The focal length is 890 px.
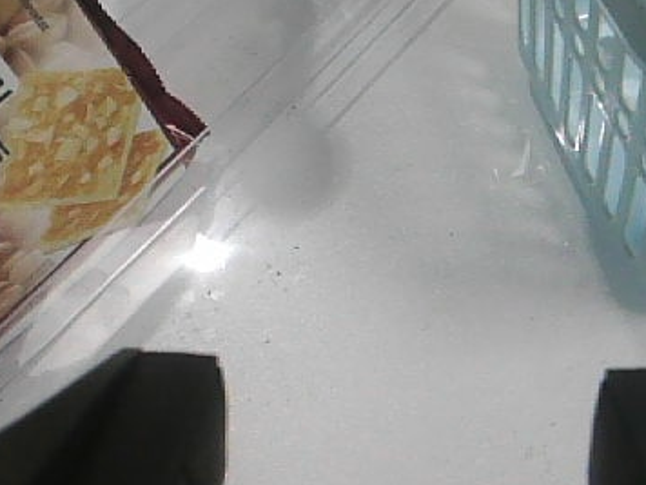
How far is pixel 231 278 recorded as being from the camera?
1.286 feet

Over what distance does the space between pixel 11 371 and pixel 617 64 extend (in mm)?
265

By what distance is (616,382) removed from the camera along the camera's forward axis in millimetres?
106

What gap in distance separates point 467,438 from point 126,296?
0.513 feet

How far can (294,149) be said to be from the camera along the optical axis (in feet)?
1.386

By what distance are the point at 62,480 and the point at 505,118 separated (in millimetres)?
357

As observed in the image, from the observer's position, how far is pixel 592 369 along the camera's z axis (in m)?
0.353

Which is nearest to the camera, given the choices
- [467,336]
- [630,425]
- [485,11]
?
[630,425]

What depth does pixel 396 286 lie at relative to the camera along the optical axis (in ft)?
1.251

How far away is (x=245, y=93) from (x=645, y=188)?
211mm

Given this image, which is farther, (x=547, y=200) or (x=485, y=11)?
(x=485, y=11)

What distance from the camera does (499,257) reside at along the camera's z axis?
1.255ft

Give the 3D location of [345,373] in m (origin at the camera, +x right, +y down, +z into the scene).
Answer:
(0.009, 0.053, 0.365)

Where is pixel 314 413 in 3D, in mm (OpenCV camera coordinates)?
(-3, 68, 358)

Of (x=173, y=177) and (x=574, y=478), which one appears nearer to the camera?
(x=574, y=478)

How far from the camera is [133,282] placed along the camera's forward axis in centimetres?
39.6

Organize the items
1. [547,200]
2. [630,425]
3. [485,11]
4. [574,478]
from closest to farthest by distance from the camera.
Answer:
[630,425] → [574,478] → [547,200] → [485,11]

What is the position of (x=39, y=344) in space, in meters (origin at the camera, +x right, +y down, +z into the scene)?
(-0.115, 0.041, 0.383)

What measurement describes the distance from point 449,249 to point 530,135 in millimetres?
73

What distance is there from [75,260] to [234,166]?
8.4cm

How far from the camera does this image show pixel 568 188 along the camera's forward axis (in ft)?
1.298

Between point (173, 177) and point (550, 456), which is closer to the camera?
point (550, 456)

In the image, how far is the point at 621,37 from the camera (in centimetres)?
22.0
